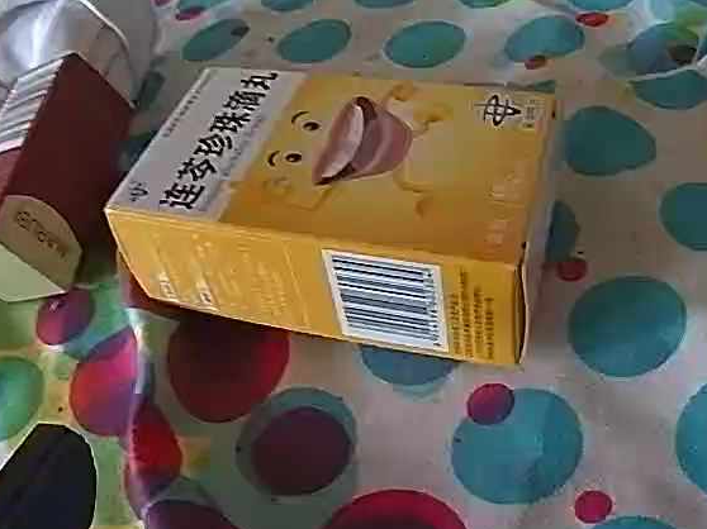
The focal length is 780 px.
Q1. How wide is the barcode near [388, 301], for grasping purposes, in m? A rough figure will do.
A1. 0.02 m

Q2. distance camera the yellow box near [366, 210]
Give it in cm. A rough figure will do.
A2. 14 cm

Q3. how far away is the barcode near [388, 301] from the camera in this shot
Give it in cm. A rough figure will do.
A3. 15 cm

